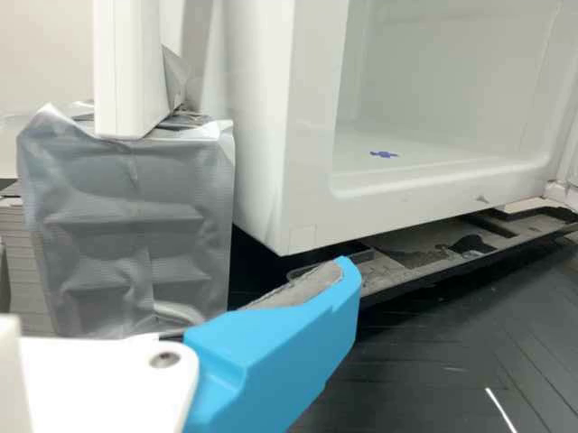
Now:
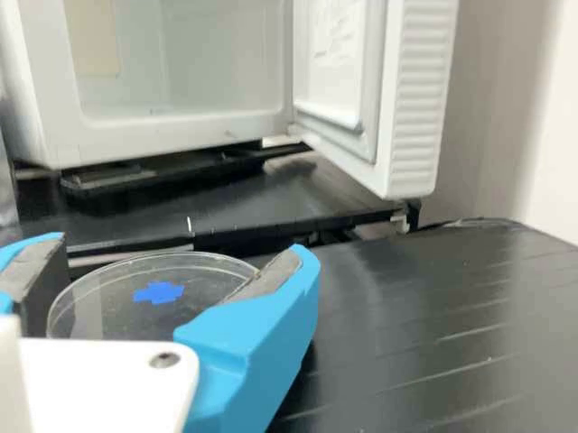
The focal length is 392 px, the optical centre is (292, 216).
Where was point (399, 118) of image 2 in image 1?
out of view
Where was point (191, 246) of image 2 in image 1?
out of view
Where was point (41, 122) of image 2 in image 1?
[281, 194]
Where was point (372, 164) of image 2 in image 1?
out of view
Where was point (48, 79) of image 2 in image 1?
[302, 133]
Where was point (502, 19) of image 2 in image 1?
out of view
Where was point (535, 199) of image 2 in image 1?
out of view
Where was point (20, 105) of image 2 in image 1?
[249, 161]
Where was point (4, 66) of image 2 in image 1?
[233, 100]
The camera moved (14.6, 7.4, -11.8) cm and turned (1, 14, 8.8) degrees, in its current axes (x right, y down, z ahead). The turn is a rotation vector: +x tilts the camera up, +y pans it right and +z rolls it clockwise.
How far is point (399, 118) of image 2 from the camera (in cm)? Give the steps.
Same point in image 1: out of view, so can't triangulate
Estimated depth ≈ 24.2 cm
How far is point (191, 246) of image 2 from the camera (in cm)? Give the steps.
Same point in image 1: out of view, so can't triangulate
Estimated depth ≈ 30.4 cm
